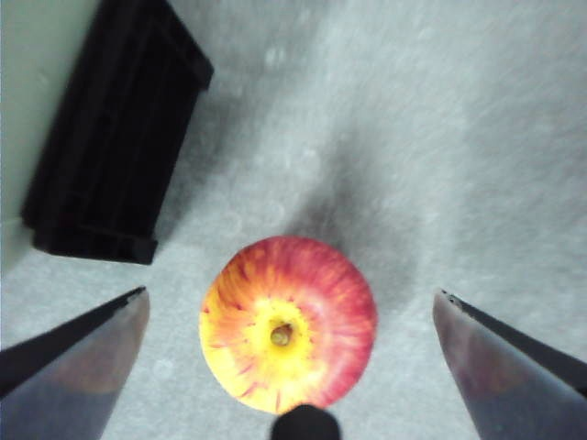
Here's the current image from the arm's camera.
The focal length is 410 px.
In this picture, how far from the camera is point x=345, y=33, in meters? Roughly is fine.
0.24 m or so.
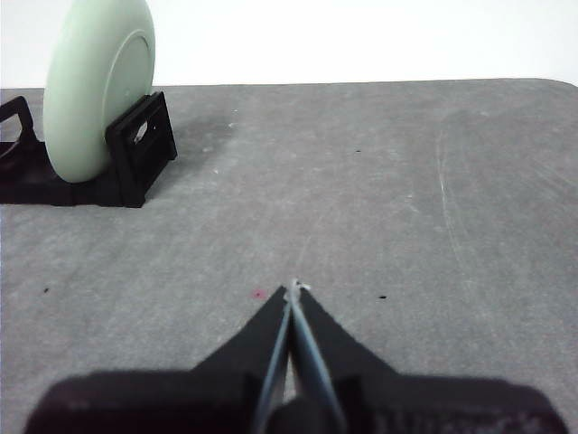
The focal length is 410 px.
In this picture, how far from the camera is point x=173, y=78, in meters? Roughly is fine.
0.72 m or so.
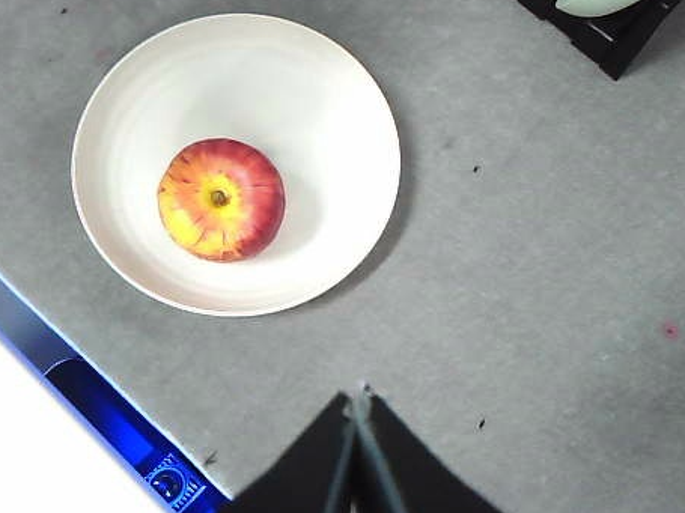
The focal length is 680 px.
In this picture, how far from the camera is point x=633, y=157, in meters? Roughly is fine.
0.45 m or so.
